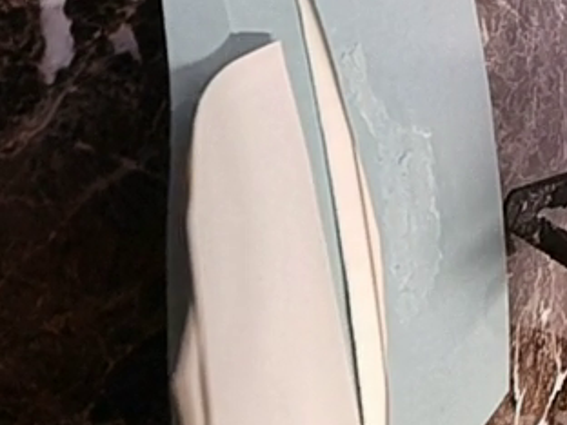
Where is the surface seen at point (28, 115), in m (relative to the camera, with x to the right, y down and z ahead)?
(-0.040, -0.015, 0.091)

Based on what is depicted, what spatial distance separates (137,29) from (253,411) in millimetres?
71

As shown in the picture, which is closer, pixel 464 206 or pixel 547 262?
pixel 464 206

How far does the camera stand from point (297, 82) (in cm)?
13.3

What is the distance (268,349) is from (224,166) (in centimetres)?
3.5

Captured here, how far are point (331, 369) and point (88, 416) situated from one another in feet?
0.175

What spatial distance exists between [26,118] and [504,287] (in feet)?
0.642

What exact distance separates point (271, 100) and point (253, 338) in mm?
44

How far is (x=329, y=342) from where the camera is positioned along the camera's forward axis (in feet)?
0.431

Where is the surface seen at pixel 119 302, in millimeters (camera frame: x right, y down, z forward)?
(-29, 16, 107)

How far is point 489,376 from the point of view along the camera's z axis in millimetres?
236

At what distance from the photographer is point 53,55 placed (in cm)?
9.3

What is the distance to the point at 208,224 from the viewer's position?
4.09 inches

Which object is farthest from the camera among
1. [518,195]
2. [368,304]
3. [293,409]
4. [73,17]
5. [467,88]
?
[518,195]

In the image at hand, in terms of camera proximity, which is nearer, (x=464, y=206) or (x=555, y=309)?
(x=464, y=206)

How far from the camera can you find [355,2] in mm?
148

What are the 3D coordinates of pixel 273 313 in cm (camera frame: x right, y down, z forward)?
(-0.2, 1.9, 11.5)

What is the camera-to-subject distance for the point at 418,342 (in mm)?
183

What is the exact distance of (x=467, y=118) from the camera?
19.7 cm

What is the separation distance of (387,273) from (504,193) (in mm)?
89

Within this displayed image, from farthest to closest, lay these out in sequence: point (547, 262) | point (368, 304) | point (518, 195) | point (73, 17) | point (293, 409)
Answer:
point (547, 262) → point (518, 195) → point (368, 304) → point (293, 409) → point (73, 17)

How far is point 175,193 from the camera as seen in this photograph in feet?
0.361

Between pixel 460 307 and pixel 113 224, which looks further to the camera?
pixel 460 307
